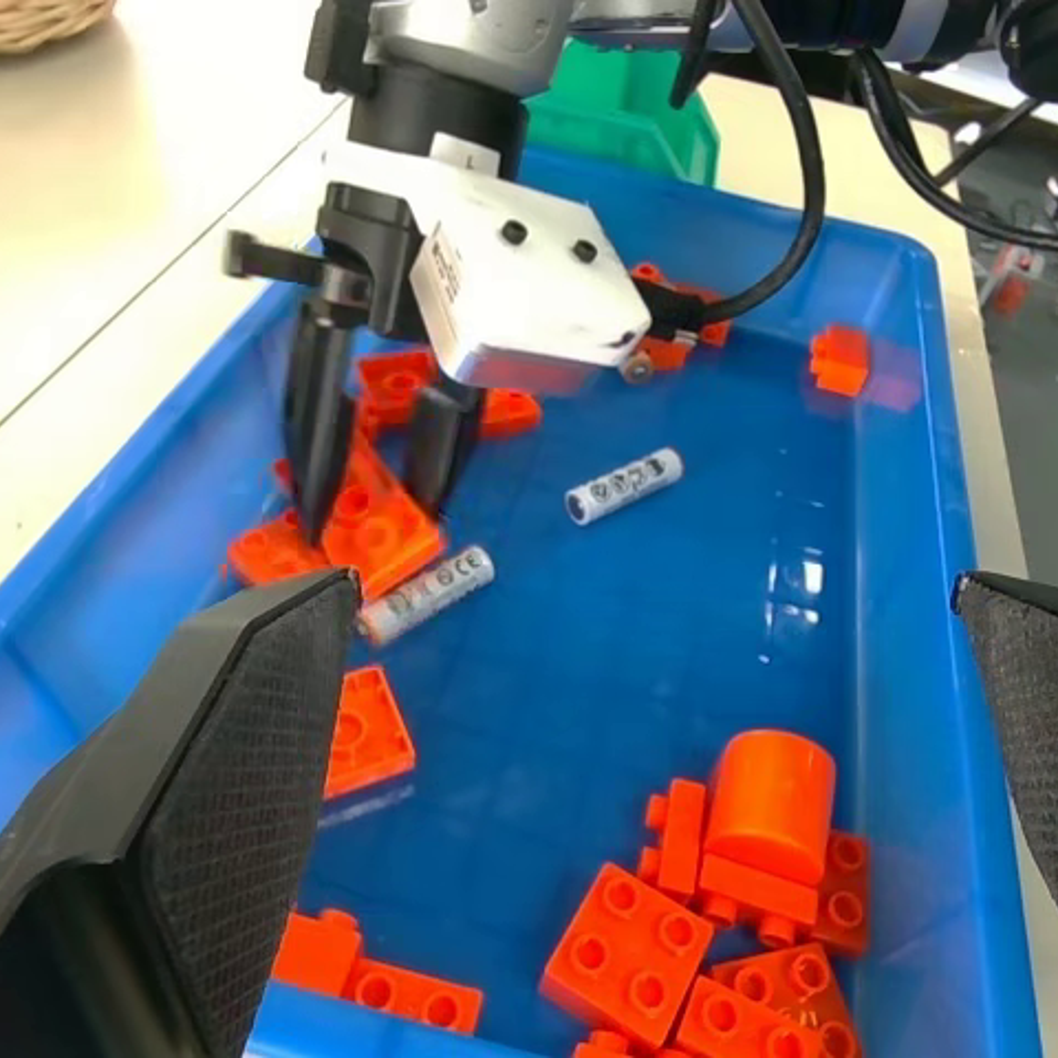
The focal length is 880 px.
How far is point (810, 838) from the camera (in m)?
0.210
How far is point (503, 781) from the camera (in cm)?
23.8
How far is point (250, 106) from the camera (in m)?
0.488
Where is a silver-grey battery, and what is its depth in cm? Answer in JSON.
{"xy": [655, 472], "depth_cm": 30.9}
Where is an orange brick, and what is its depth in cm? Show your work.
Location: (620, 970)
Opposite edges: (568, 926), (684, 990)
Apparent size = √((684 - 568)² + (990 - 926)²) = 132 px
Real size ≈ 2.9 cm
Distance from the camera = focal length · real size / apparent size = 880 · 2.9 / 132 = 19.3 cm
